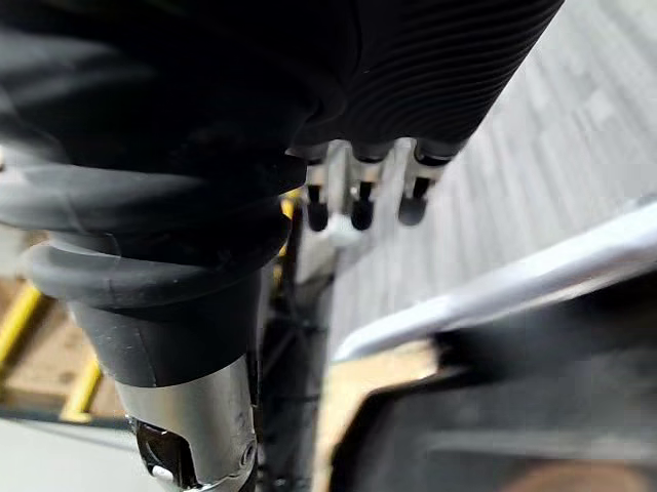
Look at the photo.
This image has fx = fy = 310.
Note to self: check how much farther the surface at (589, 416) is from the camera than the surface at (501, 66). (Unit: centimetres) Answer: The surface at (589, 416) sits 5.6 cm further back.
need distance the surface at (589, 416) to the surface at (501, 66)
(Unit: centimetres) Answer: About 13.7 cm apart.
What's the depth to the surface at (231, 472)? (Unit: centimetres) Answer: Roughly 7.4 cm.
